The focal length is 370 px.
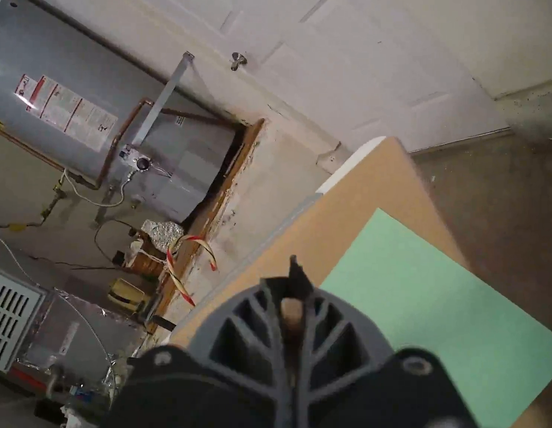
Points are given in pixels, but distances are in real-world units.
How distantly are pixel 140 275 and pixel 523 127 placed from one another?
1798 mm

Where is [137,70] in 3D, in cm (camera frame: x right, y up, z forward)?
(-71.2, 73.0, 177.5)

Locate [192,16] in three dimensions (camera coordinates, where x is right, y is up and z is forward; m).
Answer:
(-0.342, 0.792, 1.374)

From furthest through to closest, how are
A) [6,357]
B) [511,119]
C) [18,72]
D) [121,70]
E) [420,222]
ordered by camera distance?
1. [121,70]
2. [18,72]
3. [6,357]
4. [511,119]
5. [420,222]

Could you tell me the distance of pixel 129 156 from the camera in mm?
1597

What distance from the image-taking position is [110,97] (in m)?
1.613

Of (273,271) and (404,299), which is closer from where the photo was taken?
(404,299)

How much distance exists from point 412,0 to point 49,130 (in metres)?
1.593

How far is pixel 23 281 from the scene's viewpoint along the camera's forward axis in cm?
134.1

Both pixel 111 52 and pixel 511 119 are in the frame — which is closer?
pixel 511 119

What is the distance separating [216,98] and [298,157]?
1.752 ft

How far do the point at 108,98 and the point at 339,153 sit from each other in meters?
1.143

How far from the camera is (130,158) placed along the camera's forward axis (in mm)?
1598

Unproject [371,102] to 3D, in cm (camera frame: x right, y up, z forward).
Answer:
(38.0, 44.1, 139.3)

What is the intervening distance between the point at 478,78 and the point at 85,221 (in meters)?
2.111

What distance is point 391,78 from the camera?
1208 mm

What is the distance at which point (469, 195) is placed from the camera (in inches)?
48.74

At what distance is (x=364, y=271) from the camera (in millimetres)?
325

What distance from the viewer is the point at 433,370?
0.074 metres

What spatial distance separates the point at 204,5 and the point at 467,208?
1.220 m

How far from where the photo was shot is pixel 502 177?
1.152 m

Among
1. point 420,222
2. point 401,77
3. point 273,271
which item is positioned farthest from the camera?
point 401,77

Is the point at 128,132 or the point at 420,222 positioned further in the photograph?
the point at 128,132
